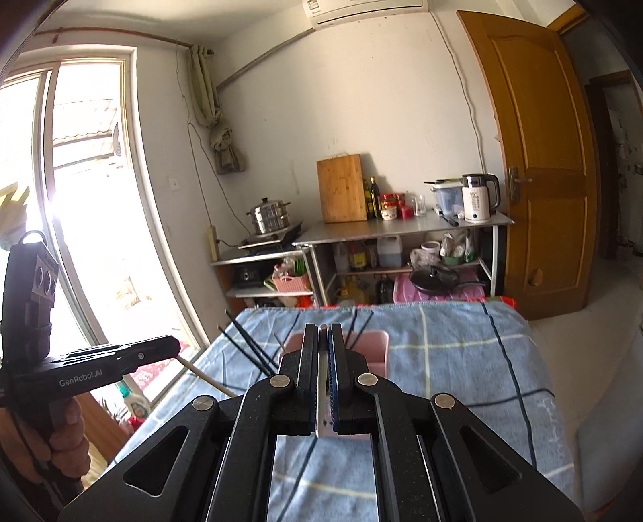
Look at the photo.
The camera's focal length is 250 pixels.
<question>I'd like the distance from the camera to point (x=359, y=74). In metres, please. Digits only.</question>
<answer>1.26</answer>
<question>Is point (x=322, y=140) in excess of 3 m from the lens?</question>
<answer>No.</answer>
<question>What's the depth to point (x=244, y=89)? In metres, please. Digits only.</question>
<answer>1.49</answer>
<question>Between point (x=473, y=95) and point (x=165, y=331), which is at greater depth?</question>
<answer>point (x=165, y=331)</answer>
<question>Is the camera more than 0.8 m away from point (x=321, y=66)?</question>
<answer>Yes.</answer>
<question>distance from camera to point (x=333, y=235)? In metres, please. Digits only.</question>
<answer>1.37</answer>
